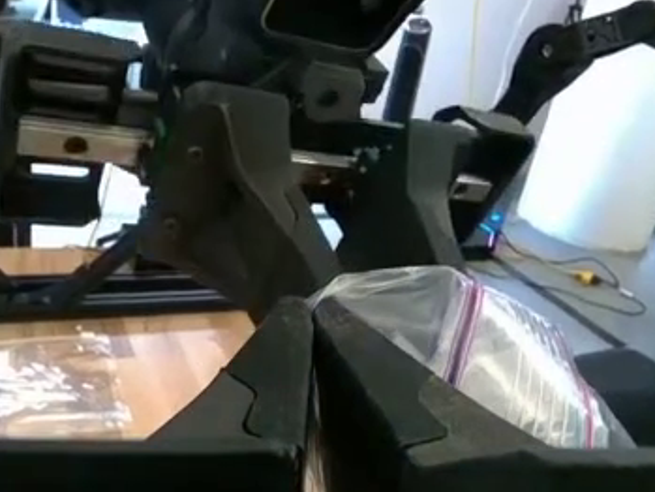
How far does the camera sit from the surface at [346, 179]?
204 mm

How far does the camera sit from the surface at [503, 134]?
222 mm

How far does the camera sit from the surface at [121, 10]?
245 mm

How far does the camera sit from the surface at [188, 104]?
146 mm

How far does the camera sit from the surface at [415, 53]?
2787 mm

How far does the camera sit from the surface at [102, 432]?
526 mm

